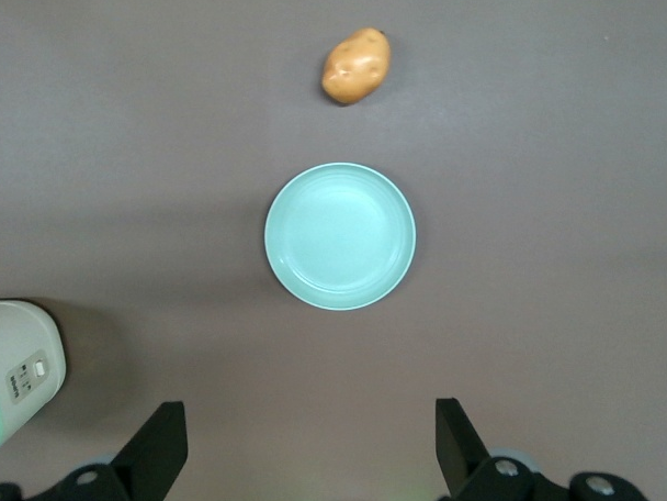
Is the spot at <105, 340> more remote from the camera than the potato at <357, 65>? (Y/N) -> Y.
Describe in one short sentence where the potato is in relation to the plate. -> The potato is next to the plate, just beyond its far edge.
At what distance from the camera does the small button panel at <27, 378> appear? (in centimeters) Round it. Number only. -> 52
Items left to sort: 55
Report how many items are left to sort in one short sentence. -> There are 55 items left to sort.
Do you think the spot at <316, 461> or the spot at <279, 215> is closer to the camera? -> spot at <279, 215>
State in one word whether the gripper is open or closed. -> Open
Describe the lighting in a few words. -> Soft and dim, with gentle shadows
